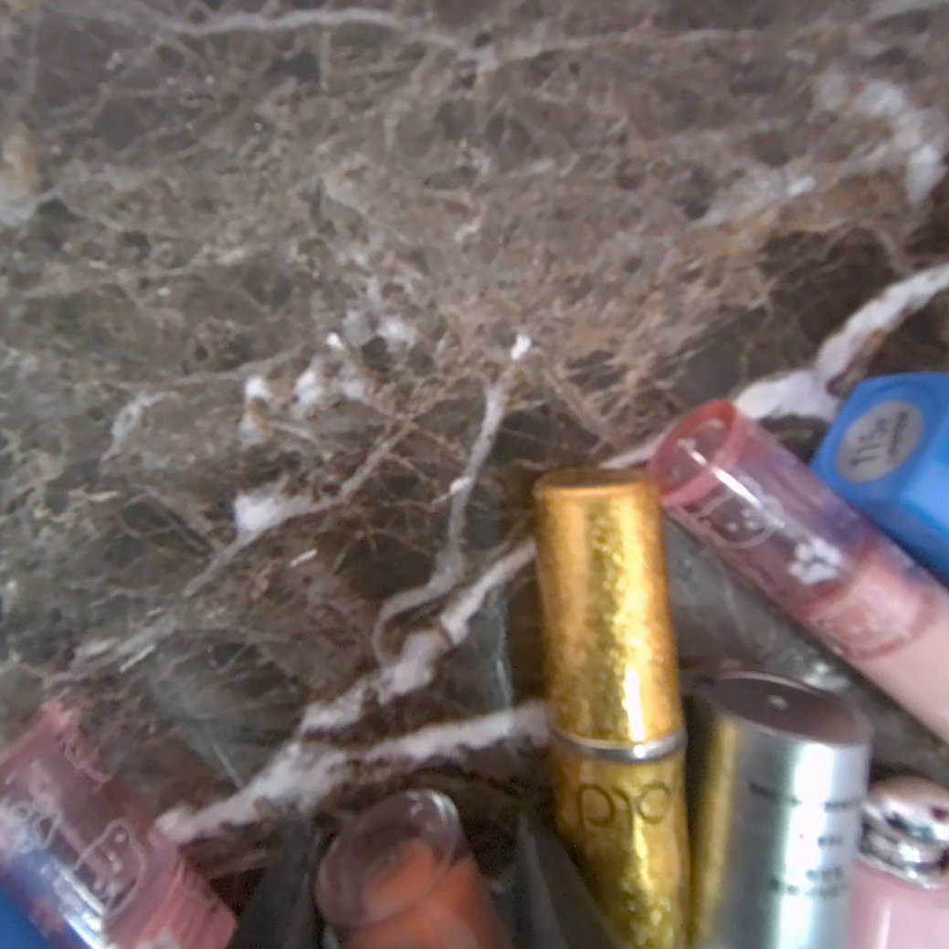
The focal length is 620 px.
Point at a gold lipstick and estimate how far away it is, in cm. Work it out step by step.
Position in the image: (603, 561)
Edges: (553, 737), (683, 728)
Size in pixels = sqrt((683 - 553)^2 + (737 - 728)^2) = 130 px
True size ≈ 1.8 cm
Distance = focal length * true size / size in pixels = 620 * 1.8 / 130 = 8.6 cm
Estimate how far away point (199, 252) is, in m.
0.091
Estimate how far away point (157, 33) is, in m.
0.088
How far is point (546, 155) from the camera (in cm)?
9.4
